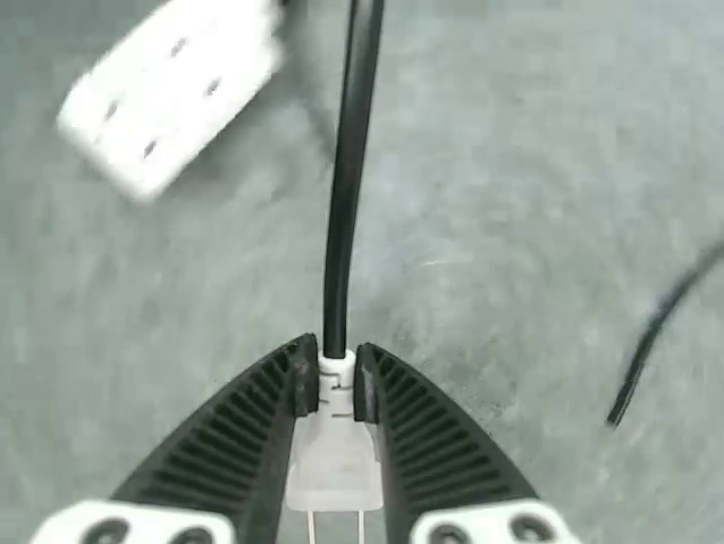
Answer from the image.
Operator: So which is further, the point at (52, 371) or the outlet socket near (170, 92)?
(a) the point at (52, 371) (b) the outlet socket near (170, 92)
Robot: (a)
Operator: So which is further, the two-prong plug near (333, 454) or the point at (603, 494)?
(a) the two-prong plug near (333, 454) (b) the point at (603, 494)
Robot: (b)
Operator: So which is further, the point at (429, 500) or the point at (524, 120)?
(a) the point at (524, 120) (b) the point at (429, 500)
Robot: (a)
